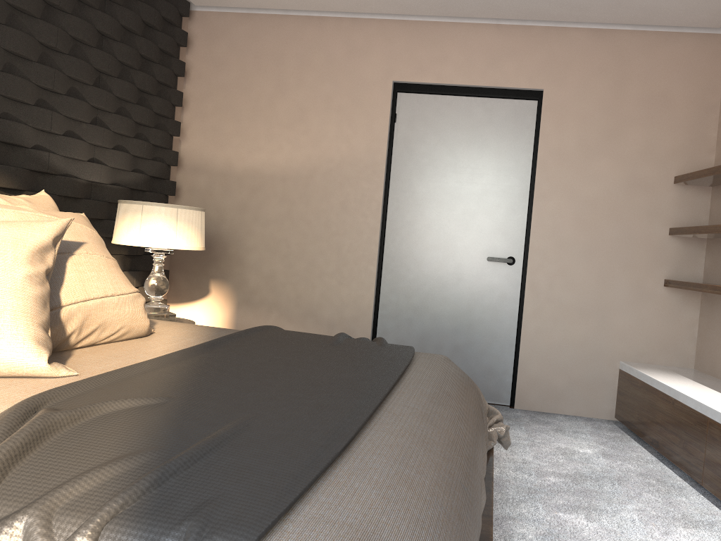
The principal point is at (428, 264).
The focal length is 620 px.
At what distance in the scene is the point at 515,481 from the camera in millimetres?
2750

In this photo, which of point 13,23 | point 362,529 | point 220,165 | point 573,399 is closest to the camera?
point 362,529

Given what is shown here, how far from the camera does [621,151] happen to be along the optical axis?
3965mm

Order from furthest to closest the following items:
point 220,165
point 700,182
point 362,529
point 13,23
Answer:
point 220,165, point 700,182, point 13,23, point 362,529

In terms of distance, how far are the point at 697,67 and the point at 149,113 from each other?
342cm

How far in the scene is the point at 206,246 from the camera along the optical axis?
14.2 ft

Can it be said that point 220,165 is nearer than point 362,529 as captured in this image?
No

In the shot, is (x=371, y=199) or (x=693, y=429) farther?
(x=371, y=199)

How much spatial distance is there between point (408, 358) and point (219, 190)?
2.71 metres

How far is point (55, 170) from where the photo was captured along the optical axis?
3.05 m

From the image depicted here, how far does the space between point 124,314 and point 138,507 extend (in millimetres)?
1136

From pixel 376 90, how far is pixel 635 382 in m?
2.49

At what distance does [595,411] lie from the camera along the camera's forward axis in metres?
4.01

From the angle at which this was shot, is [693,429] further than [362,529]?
Yes

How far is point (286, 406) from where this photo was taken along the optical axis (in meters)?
1.35

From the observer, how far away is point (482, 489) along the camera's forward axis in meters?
1.59

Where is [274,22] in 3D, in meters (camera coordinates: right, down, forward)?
(-1.05, -1.66, 4.24)

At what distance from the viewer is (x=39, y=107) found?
291 cm

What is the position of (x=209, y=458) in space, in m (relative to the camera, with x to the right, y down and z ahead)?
(-0.37, 0.32, 1.04)

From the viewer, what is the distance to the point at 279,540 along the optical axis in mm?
872

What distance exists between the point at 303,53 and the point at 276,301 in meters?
1.70

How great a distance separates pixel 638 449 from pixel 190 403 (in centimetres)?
277

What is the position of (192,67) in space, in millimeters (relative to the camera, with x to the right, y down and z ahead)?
(-1643, -1372, 4314)
